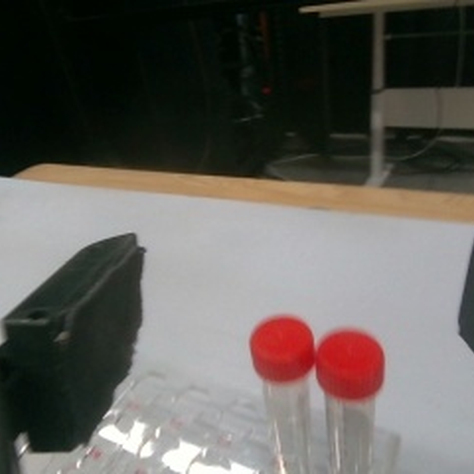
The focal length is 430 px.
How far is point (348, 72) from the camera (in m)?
2.04
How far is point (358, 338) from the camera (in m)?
0.13
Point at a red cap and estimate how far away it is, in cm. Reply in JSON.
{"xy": [283, 338], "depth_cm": 13.6}
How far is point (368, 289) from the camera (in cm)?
34.1
